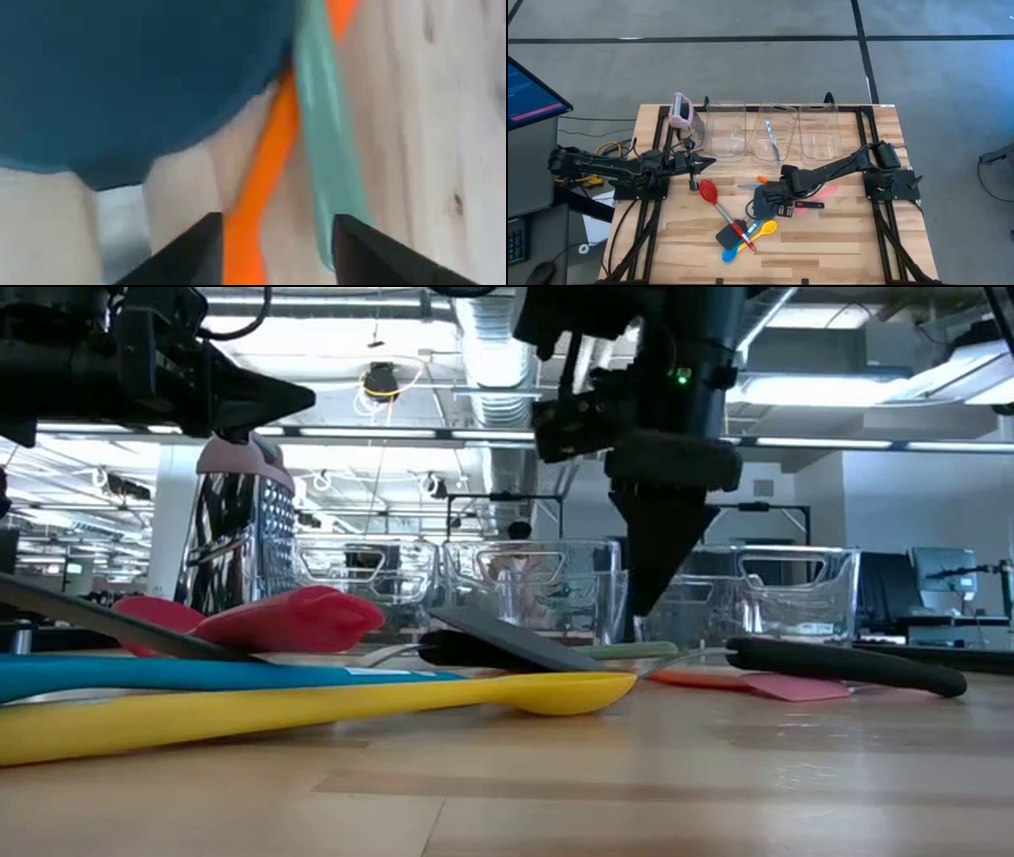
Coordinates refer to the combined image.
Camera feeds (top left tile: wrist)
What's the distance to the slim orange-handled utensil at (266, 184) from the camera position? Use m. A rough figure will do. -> 0.15 meters
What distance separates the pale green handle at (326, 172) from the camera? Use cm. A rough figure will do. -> 14 centimeters
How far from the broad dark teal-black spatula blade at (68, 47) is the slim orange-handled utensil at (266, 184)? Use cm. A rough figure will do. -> 8 centimeters
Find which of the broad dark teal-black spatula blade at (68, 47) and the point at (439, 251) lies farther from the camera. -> The point at (439, 251)
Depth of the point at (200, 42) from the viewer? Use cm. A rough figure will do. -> 12 centimeters
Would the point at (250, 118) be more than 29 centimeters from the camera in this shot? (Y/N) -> N
